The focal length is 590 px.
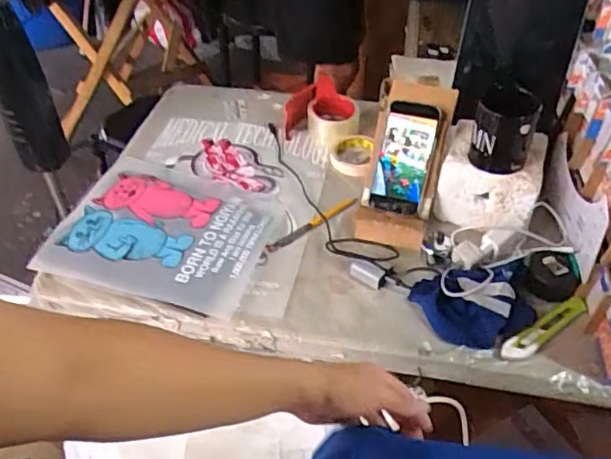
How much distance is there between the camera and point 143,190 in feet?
3.229

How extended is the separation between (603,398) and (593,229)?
0.221 metres

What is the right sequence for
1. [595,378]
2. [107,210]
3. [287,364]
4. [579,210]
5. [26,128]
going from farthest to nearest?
[26,128]
[107,210]
[579,210]
[595,378]
[287,364]

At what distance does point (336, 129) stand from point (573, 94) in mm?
411

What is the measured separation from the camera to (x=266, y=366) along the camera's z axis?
0.534 m

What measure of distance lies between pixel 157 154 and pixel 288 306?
1.485ft

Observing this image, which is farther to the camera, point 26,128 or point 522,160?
point 26,128

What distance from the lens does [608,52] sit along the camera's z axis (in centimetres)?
83.2

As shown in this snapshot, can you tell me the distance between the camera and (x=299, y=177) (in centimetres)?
105.9

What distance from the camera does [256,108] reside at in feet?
4.026

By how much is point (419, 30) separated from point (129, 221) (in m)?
0.949

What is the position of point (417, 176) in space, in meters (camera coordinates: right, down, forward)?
(0.174, -0.082, 0.919)

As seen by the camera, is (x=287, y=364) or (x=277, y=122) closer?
(x=287, y=364)

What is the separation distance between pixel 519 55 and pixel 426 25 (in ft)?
1.870

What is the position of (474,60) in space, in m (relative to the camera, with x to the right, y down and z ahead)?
(0.259, -0.259, 0.909)

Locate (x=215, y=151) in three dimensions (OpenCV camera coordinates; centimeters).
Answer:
(-16.8, -14.5, 110.6)

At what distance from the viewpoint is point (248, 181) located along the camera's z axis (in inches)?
41.20

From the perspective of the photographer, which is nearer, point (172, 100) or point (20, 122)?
point (20, 122)

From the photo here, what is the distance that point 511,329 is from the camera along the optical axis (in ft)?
2.523

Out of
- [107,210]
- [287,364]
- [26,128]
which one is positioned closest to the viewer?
[287,364]

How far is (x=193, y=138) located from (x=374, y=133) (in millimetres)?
345

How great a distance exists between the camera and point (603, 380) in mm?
739

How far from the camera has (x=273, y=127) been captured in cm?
117.3
